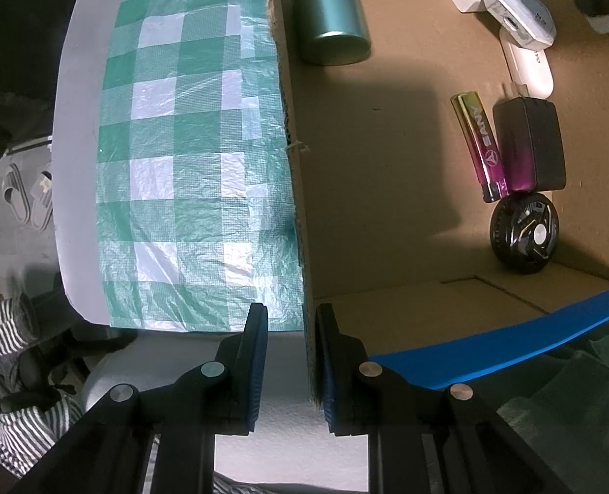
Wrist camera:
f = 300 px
### From where the camera stands, is the round black gadget seen at (x=524, y=237) or the green tin seen at (x=330, y=16) closer? Tell me briefly.
It's the green tin.

### From where the camera stands, is the pink-and-gold lighter seen at (x=482, y=144) or the black adapter seen at (x=531, y=144) closer? Tell me briefly.
It's the black adapter.

### From where the camera stands, is the point at (x=366, y=305) or the point at (x=38, y=201) closer? Tell me briefly.
It's the point at (x=366, y=305).

